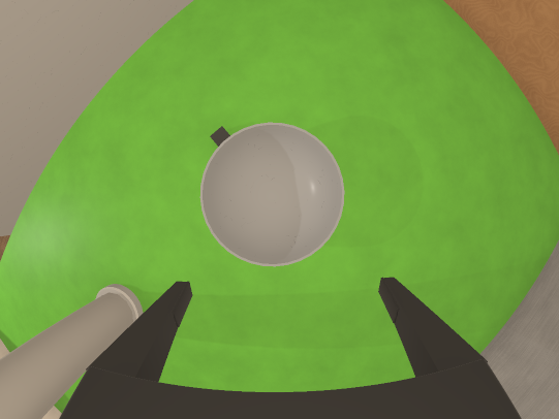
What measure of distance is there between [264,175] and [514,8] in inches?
20.93

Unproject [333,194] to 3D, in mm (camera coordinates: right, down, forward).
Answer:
(69, -19, 350)

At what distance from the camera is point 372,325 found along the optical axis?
15.73 inches

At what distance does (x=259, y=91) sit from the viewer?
38.4 cm

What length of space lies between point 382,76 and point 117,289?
54.3cm

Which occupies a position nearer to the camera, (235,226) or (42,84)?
(235,226)

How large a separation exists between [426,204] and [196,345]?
1.414 ft

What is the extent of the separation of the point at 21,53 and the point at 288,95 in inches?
23.74

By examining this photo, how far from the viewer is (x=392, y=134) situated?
1.267ft

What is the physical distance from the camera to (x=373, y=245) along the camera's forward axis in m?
0.394

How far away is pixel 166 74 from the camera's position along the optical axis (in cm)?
38.2

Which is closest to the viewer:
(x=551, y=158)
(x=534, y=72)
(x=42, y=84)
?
(x=534, y=72)

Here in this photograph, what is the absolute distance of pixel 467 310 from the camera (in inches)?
15.72

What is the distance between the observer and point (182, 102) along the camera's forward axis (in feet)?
1.261

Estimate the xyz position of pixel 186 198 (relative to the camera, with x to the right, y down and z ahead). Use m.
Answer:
(-0.137, -0.016, 0.391)

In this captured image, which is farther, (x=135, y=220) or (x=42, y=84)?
(x=42, y=84)

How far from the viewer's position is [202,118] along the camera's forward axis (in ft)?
1.264
